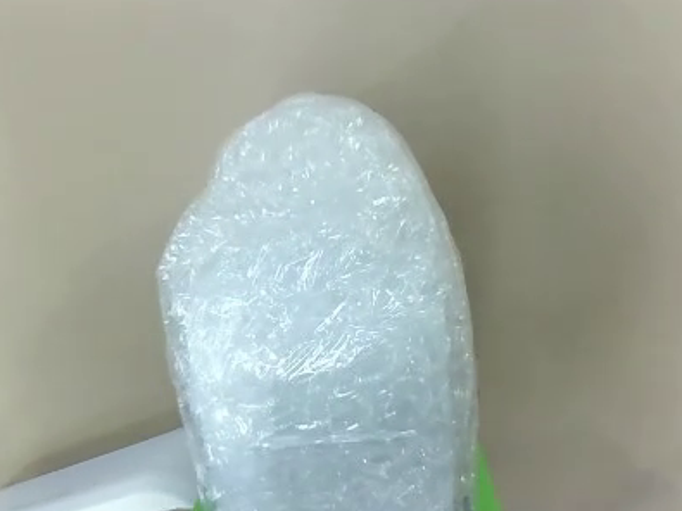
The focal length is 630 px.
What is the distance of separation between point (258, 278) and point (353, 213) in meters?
0.019

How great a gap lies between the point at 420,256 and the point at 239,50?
117mm

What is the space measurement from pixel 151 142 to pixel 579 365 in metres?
0.158

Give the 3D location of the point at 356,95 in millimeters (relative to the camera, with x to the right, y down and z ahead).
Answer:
(5, -49, 187)

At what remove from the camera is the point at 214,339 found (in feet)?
0.339

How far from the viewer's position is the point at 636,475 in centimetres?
20.0

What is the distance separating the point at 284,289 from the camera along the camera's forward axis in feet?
0.335

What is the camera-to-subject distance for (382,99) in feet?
0.613

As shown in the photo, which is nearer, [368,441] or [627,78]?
[368,441]

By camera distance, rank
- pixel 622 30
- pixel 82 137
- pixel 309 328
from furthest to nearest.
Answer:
pixel 82 137 → pixel 622 30 → pixel 309 328

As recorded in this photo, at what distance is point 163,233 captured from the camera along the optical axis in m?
0.202

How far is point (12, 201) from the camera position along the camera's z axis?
0.677 ft

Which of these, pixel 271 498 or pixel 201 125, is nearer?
pixel 271 498

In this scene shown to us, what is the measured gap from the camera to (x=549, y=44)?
178 millimetres

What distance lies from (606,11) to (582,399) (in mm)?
126

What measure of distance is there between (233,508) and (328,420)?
26mm

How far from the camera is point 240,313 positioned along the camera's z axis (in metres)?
0.103

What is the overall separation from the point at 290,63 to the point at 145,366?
0.115 meters

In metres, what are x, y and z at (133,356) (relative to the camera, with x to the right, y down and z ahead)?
(-0.073, 0.035, 0.212)

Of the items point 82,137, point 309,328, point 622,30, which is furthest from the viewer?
point 82,137

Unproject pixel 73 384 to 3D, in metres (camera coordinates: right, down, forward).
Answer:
(-0.100, 0.047, 0.217)

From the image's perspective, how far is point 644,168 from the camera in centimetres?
18.1

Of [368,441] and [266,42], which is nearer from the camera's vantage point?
[368,441]
